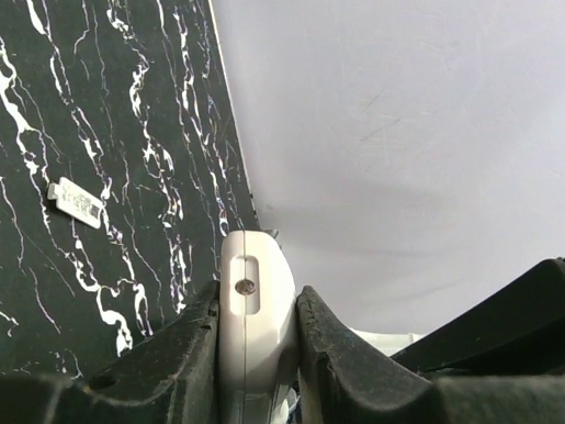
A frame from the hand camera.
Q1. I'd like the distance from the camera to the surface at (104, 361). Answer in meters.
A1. around 0.376 m

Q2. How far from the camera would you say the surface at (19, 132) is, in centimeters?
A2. around 31.4 cm

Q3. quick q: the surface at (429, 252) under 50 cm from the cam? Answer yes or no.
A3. no

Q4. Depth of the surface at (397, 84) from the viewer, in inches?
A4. around 27.3 in

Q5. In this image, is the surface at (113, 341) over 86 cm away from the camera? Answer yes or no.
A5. no

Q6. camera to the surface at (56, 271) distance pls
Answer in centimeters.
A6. around 33.5 cm

